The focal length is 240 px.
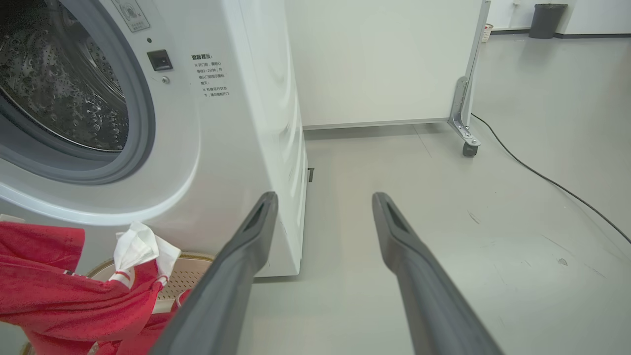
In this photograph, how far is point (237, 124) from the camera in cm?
28.3

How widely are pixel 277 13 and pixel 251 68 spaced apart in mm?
246

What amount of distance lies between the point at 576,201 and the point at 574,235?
140mm

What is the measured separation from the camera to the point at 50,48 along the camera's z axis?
0.487 m

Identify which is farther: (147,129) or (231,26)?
(147,129)

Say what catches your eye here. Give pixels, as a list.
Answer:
- black cable (551,181)

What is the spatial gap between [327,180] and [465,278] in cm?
43.9

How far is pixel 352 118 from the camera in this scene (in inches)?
36.23

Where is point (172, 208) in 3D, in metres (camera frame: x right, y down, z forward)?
(-0.212, 0.049, 0.370)

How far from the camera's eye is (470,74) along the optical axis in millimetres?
792

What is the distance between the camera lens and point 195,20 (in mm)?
218

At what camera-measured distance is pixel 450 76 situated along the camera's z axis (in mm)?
799

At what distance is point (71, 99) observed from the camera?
52.1cm

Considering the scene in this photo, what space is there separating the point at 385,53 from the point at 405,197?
0.458 metres

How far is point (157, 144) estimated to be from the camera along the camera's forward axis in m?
0.322

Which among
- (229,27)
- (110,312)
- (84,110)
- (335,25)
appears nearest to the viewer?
(229,27)

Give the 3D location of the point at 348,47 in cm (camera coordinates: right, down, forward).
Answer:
(11.3, -40.6, 75.5)

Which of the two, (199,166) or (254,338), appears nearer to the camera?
(199,166)
